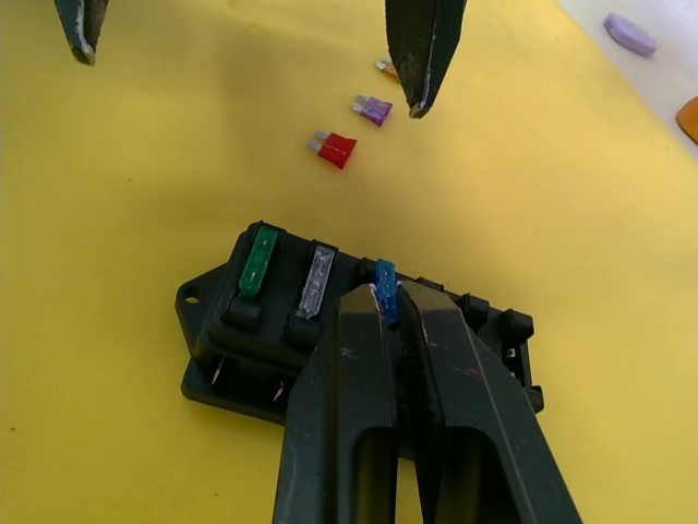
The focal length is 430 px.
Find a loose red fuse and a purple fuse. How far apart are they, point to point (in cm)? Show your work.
Loose red fuse: at (335, 149), depth ≈ 19.1 cm
Purple fuse: at (373, 108), depth ≈ 22.1 cm
Difference in the image plane ≈ 3.4 cm
Depth difference = 22.1 − 19.1 = 3.0 cm
Straight-line distance = √(difference in the image plane² + depth difference²) = √(3.4² + 3.0²) = 4.5 cm
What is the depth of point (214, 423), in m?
0.120
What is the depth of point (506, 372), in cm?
6.7
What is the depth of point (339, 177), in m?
0.189
